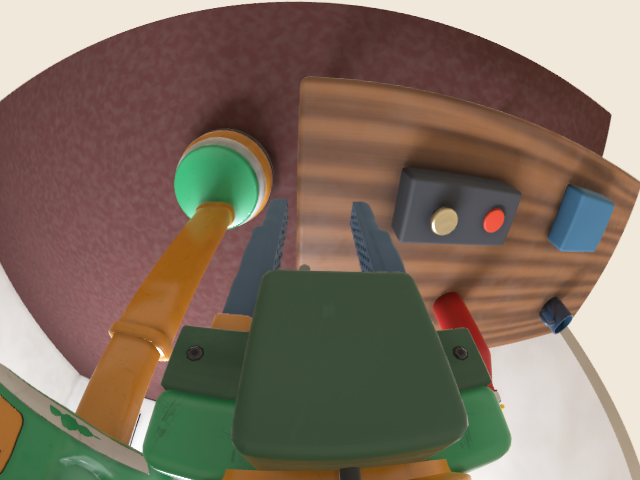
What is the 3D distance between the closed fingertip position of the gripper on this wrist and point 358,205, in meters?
0.026

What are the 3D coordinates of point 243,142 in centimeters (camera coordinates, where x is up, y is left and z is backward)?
(37.0, 29.1, -92.1)

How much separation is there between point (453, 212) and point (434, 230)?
0.031m

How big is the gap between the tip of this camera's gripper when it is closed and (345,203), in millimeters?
178

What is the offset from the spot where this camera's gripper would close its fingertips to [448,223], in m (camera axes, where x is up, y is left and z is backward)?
(0.001, -0.150, -0.114)

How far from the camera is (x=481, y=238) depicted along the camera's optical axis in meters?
0.320

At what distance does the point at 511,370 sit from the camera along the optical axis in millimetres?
897

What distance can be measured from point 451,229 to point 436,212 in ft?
0.103

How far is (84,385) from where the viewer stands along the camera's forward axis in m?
2.399

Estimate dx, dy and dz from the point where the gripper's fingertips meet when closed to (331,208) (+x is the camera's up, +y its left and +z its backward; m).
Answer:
(0.023, -0.015, -0.175)

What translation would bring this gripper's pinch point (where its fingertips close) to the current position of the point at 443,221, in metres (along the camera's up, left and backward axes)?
(0.003, -0.143, -0.112)

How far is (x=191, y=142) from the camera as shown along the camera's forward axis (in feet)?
3.298

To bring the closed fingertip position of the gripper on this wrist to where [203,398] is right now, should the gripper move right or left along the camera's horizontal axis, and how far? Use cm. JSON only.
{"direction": "left", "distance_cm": 2.5}

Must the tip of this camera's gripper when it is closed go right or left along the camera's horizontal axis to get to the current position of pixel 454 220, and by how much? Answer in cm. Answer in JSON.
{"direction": "right", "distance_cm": 15.8}

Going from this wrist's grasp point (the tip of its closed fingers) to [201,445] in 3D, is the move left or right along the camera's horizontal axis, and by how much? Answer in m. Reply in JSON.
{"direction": "left", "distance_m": 0.022}

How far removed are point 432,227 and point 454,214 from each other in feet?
0.101

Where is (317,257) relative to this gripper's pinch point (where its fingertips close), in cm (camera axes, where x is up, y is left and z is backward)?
(-4.4, 0.3, -21.7)

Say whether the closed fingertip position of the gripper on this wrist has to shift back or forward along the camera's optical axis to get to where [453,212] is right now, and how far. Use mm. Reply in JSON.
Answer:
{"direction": "forward", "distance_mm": 107}

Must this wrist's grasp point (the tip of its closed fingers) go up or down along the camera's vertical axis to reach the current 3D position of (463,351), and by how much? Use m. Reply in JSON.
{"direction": "down", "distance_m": 0.048}

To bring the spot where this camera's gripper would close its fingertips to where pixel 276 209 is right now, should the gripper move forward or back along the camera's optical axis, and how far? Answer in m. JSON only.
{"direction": "back", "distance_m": 0.021}
